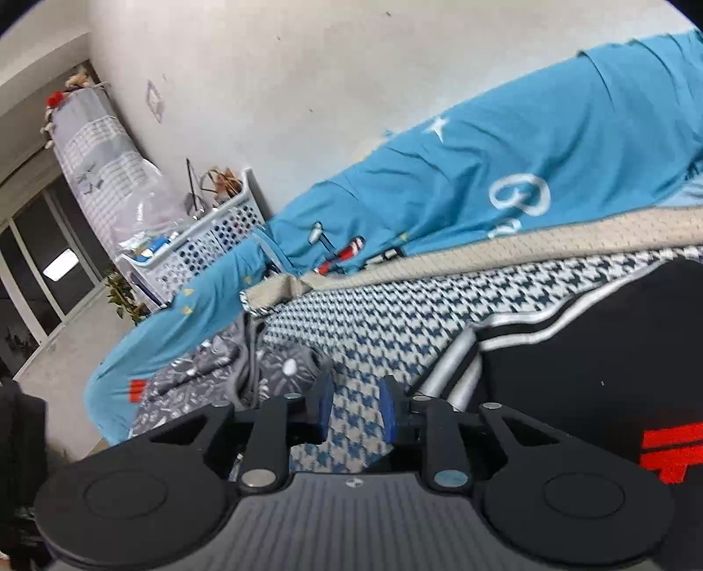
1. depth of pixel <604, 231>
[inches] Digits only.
9.0
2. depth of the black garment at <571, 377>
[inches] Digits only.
6.4
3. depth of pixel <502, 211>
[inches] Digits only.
12.8
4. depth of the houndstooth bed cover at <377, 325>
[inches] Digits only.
15.3
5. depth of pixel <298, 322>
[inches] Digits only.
21.8
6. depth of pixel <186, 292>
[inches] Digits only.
25.5
